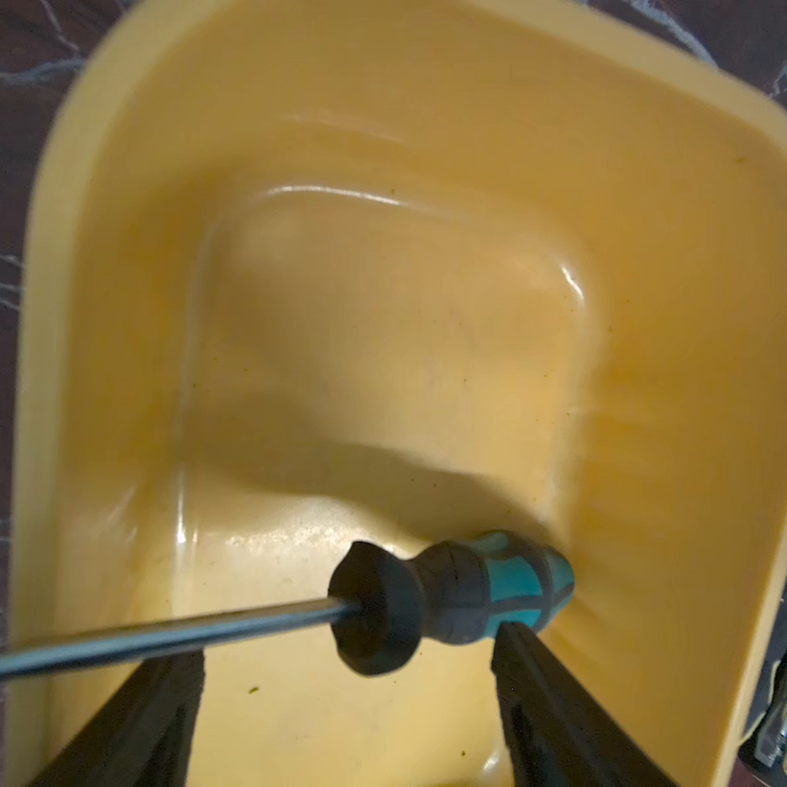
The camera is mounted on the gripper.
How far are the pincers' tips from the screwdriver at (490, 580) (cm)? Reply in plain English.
Straight-line range from the fingertips to the screwdriver at (490, 580): 5 centimetres.
